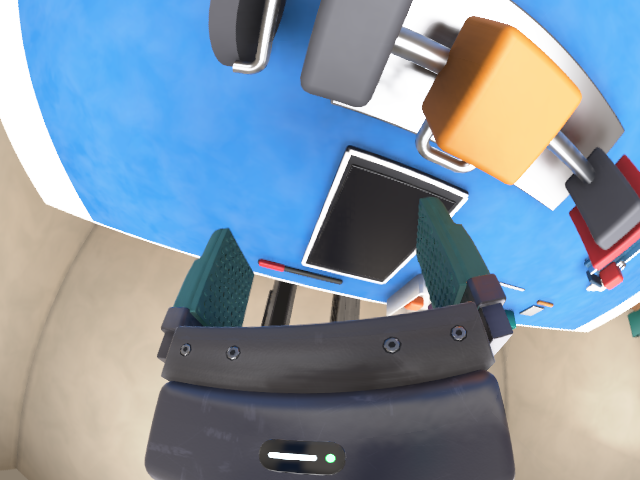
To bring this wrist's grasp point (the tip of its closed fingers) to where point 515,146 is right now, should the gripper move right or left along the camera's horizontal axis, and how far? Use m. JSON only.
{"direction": "right", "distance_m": 0.079}

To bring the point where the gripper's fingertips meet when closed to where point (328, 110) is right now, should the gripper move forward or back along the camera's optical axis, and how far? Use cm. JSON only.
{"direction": "forward", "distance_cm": 5.1}

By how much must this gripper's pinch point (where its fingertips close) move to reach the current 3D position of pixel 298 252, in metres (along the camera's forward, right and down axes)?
(0.218, -0.033, 0.017)

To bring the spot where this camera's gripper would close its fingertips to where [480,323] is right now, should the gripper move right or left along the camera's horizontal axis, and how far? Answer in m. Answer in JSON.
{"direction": "right", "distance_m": 0.039}

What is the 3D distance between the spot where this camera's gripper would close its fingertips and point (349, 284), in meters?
0.29

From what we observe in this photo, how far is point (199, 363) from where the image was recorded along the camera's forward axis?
0.206 ft

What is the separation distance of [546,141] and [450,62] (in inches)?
2.17

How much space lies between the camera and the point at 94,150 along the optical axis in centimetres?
22.8

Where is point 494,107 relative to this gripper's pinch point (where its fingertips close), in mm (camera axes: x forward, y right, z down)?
(-61, 62, -50)

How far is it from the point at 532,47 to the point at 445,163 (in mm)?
83

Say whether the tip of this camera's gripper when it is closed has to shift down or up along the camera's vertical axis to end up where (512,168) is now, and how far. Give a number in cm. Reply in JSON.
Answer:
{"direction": "up", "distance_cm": 3.3}

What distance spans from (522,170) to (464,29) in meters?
0.07

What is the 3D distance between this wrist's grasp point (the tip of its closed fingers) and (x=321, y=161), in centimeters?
11.7

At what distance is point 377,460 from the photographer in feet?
0.12

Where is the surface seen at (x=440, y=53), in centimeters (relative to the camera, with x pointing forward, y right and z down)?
(8.7, 5.6, -8.6)

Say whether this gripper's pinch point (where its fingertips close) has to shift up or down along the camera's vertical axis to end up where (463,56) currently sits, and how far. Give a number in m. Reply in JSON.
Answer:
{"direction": "up", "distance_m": 0.076}

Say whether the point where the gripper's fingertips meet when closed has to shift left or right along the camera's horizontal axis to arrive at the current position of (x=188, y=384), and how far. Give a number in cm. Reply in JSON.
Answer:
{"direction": "left", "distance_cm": 4.2}

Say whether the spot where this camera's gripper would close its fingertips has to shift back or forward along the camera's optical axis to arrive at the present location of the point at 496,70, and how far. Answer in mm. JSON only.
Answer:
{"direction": "back", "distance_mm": 72}

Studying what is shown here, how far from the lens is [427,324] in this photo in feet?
0.20

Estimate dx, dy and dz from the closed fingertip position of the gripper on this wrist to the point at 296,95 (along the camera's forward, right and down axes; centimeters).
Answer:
(4.3, -2.2, -11.2)
